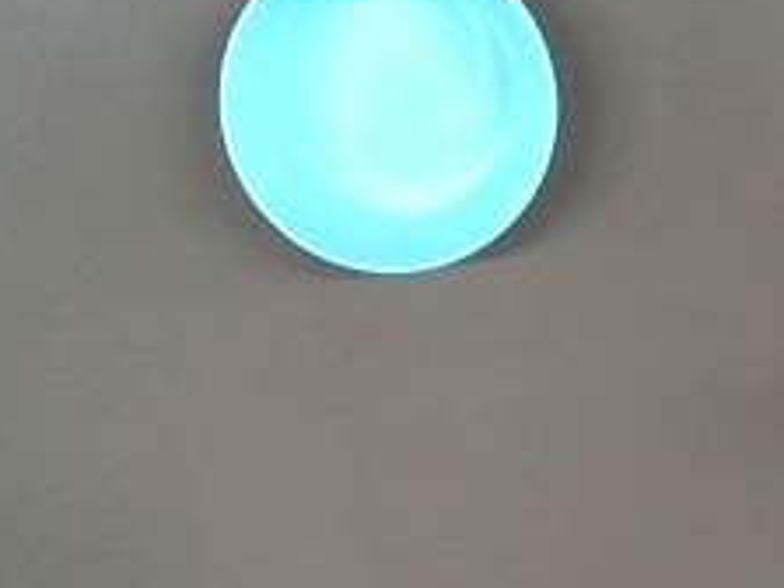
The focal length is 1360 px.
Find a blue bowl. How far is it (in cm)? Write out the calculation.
Position in the image: (390, 99)
Endpoints: (218, 105), (558, 105)
Size in pixels = 558 − 218 = 340 px
Physical size ≈ 12.3 cm
Distance = focal length × physical size / size in pixels = 1360 × 12.3 / 340 = 49.2 cm
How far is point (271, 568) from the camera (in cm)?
58.4
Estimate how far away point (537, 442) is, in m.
0.565
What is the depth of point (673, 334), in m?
0.551
